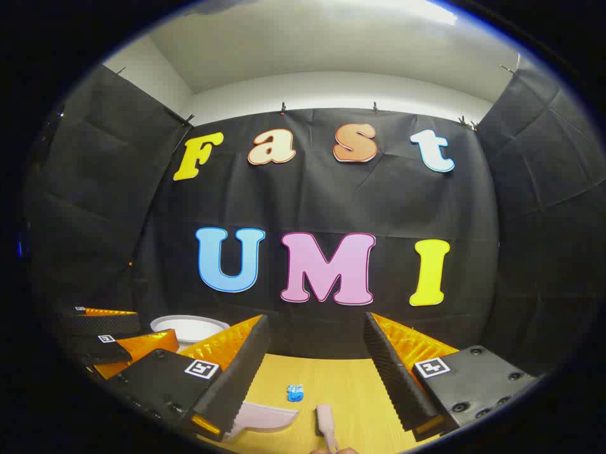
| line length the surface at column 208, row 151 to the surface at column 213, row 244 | 21.4 inches |
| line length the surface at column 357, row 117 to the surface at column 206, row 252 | 39.4 inches |
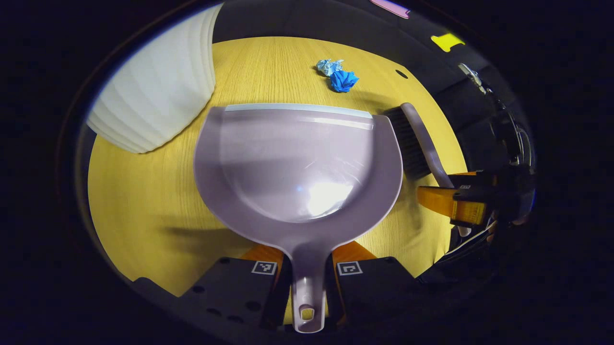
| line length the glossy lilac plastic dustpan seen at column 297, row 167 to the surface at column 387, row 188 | 3.6 inches |
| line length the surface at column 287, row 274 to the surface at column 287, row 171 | 4.1 inches |
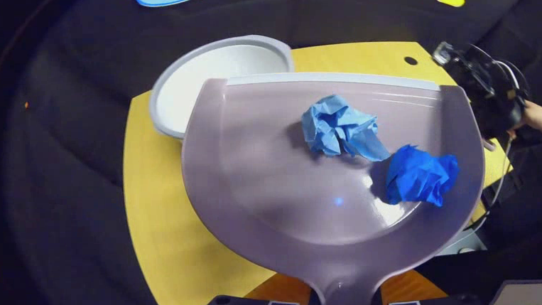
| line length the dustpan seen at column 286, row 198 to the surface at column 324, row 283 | 2.6 inches |
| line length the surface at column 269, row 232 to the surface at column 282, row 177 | 1.6 inches |
